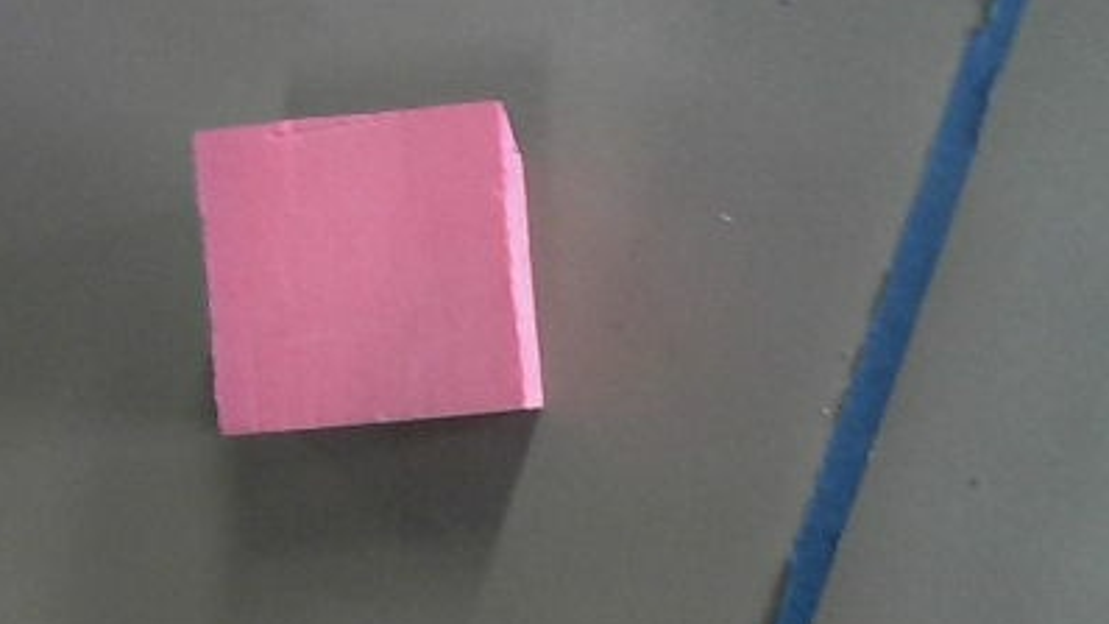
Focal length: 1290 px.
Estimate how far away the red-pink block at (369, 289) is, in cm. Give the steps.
Real size ≈ 6.0 cm
Opposite edges: (354, 117), (381, 422)
Apparent size = √((381 − 354)² + (422 − 117)²) = 306 px
Distance from the camera = focal length × real size / apparent size = 1290 × 6.0 / 306 = 25.3 cm
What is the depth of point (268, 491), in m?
0.32
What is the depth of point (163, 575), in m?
0.32
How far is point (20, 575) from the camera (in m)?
0.32
